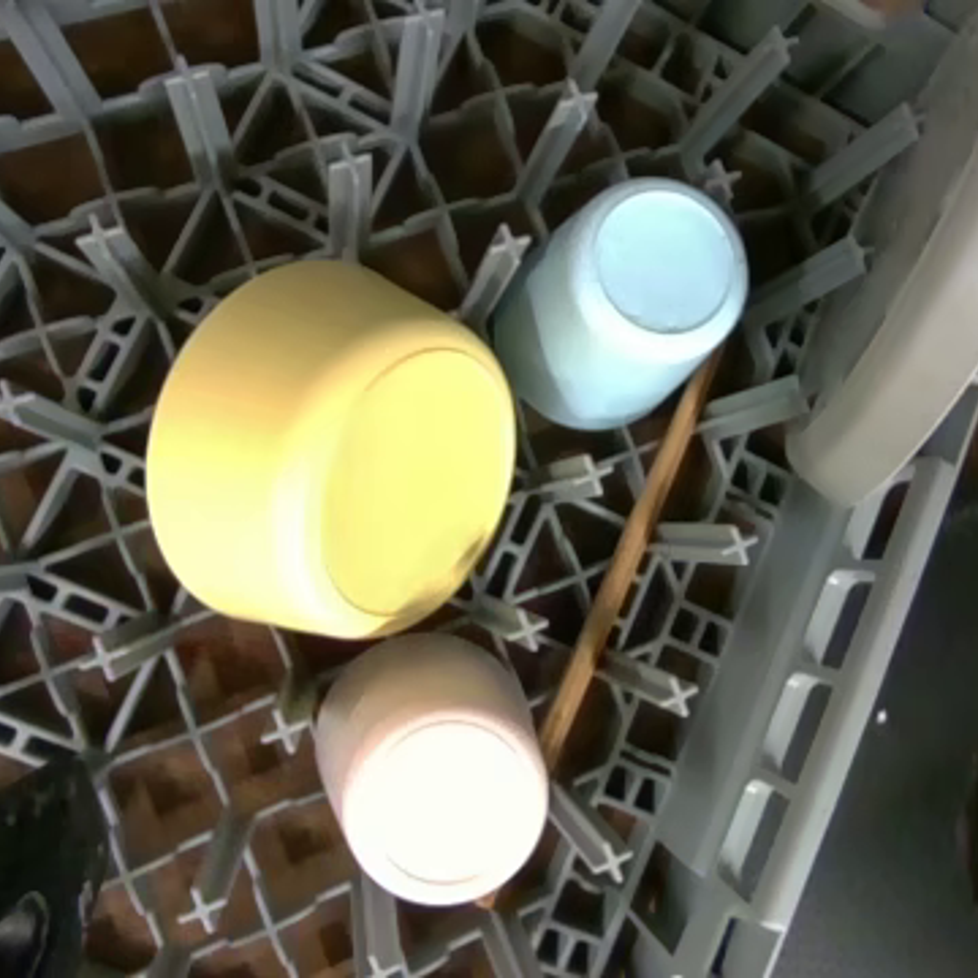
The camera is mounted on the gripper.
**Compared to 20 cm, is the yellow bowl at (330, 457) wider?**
no

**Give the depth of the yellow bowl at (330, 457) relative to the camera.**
226 mm

